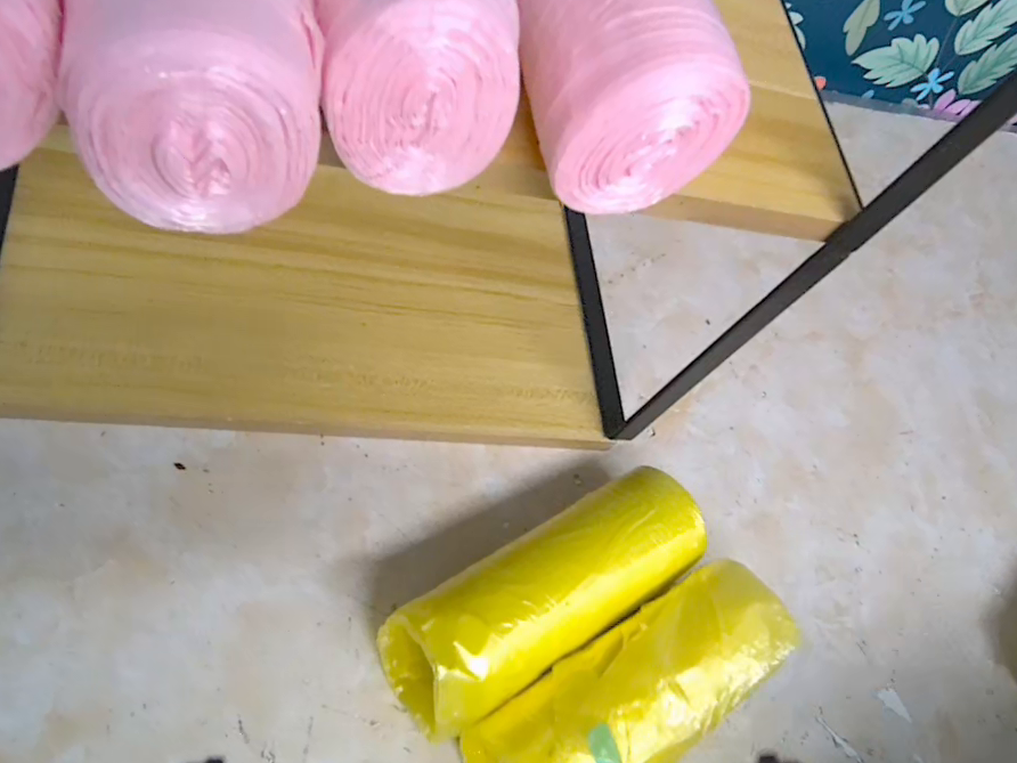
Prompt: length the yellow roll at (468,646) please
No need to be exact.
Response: About 15 centimeters

